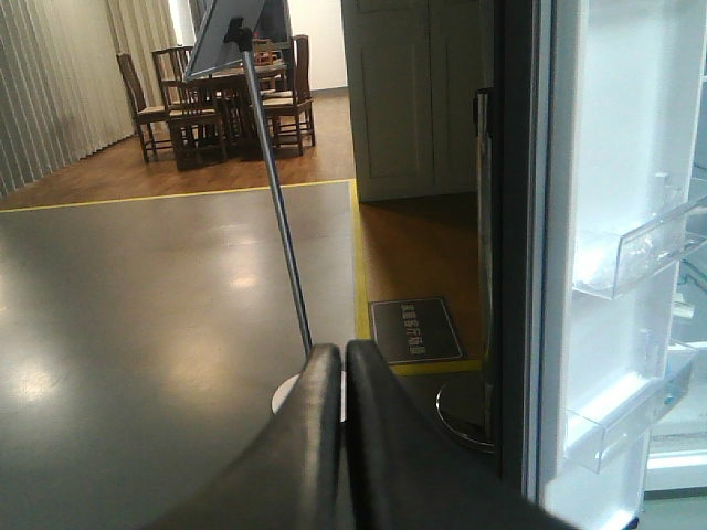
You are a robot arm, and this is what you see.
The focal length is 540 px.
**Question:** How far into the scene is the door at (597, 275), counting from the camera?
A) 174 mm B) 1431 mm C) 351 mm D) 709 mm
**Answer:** D)

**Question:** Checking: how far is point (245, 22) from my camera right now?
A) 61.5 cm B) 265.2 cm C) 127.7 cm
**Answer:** C)

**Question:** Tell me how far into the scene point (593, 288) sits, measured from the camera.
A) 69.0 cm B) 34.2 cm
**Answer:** A)

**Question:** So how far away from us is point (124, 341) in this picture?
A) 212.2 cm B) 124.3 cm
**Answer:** A)

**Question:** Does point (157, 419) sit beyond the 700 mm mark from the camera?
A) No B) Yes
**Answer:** B)

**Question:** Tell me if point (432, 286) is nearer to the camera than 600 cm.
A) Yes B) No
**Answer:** A)

